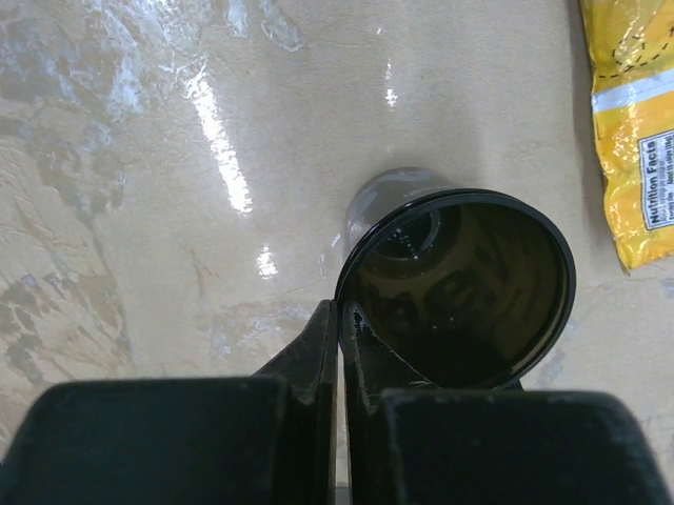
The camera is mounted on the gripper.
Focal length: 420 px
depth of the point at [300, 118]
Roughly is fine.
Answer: approx. 22 cm
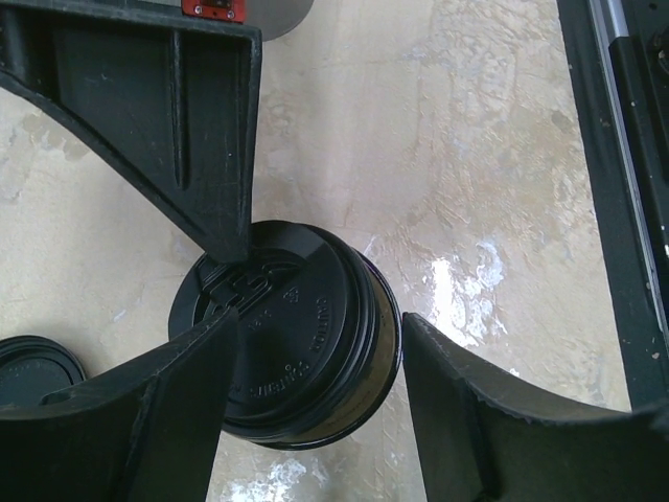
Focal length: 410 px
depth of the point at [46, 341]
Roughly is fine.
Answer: approx. 24 cm
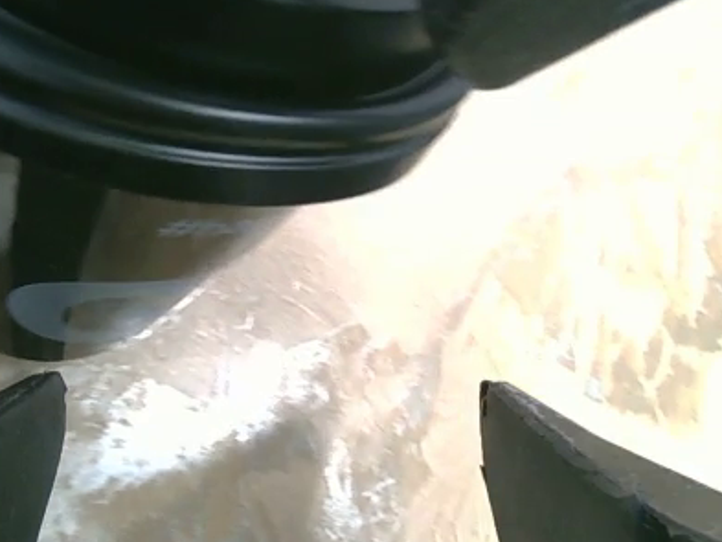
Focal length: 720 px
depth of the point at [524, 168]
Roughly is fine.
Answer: approx. 24 cm
